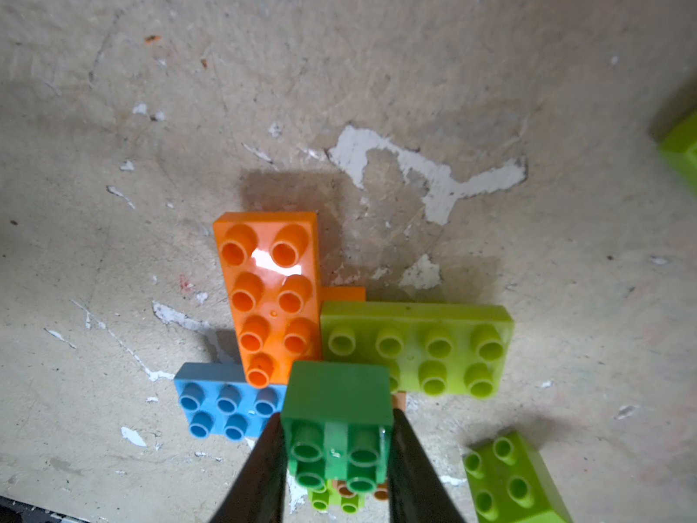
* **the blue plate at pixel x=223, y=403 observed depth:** 11.9 centimetres.
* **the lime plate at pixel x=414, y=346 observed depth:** 10.1 centimetres.
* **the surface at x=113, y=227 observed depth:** 11.3 centimetres.
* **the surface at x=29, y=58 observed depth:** 8.9 centimetres.
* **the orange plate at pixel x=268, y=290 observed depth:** 9.6 centimetres.
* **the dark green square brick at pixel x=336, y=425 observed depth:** 8.3 centimetres.
